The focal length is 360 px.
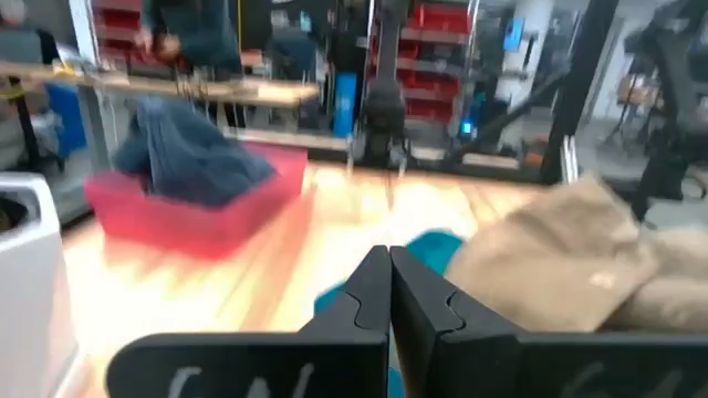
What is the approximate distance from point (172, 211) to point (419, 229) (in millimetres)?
320

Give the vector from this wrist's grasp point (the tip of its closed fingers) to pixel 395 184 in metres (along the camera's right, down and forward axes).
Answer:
(0.062, -0.053, 0.566)

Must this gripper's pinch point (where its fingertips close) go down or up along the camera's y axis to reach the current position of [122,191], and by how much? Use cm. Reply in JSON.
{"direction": "up", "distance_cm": 3.1}

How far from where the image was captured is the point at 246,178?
437 mm

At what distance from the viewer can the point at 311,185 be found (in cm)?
63.3

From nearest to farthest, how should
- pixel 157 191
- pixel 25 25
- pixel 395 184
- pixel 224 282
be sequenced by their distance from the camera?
pixel 224 282 < pixel 157 191 < pixel 395 184 < pixel 25 25

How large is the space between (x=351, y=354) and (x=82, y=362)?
11.48 inches

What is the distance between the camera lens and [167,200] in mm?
393

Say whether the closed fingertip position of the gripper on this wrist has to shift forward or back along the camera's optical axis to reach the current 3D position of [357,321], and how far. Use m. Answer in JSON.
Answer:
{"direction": "back", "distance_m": 0.047}

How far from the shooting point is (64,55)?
2229 millimetres

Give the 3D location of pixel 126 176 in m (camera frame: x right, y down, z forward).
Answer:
(-0.293, -0.033, 0.451)

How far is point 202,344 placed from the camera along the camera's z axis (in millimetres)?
34

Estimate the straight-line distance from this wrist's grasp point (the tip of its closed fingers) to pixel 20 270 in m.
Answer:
0.184

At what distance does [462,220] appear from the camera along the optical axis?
555 mm

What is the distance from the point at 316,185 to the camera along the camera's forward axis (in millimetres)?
635

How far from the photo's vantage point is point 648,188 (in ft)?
2.508

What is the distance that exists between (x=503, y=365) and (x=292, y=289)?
0.349m

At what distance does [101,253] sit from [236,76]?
228.8cm

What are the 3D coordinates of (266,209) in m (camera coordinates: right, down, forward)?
(-0.122, 0.010, 0.479)

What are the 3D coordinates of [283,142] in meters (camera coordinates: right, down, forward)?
(-0.167, -0.137, 0.818)

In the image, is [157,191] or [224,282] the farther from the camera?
[157,191]

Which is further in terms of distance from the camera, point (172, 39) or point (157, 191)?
point (172, 39)

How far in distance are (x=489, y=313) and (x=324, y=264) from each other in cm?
35.9

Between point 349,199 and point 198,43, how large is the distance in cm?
234.5

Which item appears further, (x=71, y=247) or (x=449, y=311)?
(x=71, y=247)

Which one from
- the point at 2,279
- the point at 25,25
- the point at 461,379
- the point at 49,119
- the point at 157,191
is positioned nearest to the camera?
the point at 461,379

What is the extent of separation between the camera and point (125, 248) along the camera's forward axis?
1.336ft
